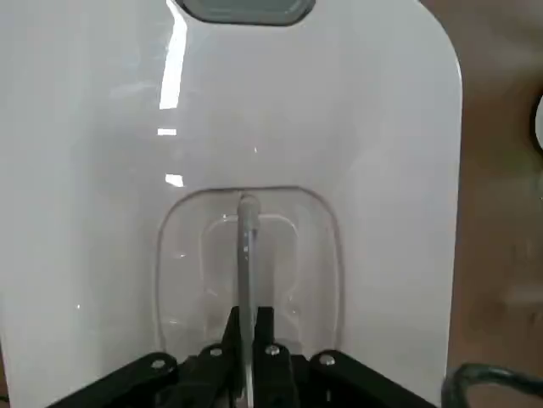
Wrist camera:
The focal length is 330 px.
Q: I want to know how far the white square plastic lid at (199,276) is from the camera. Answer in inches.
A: 5.9 in
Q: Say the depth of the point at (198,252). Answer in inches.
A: 5.9 in
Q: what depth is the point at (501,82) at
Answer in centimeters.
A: 51.3 cm
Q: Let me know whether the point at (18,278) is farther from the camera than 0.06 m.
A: yes
